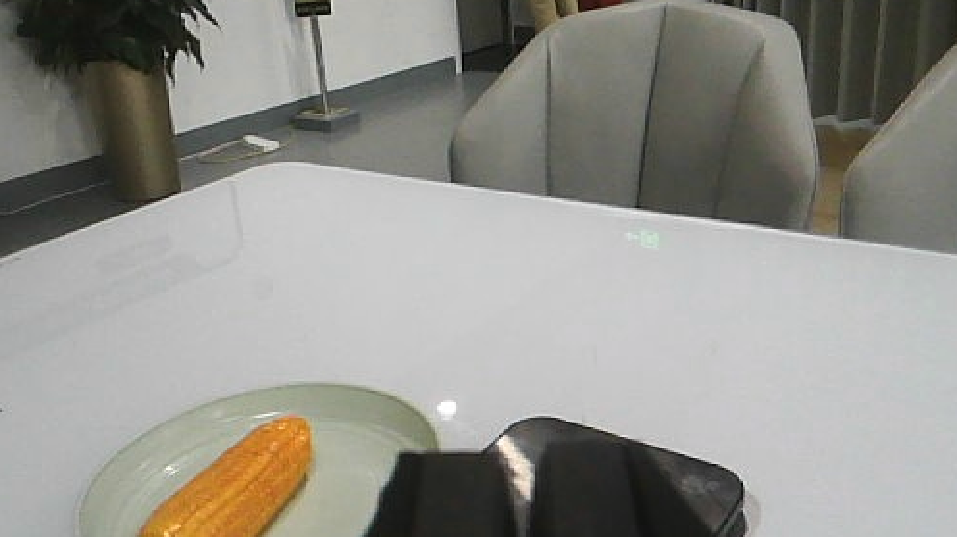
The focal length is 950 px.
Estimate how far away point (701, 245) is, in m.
0.89
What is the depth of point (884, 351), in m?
0.68
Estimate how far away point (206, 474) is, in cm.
50.2
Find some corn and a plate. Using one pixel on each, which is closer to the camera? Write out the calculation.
Corn: pixel (206, 524), depth ~ 46.8 cm
Plate: pixel (361, 424), depth ~ 59.8 cm
Comparison: 46.8 < 59.8
Closer to the camera: corn
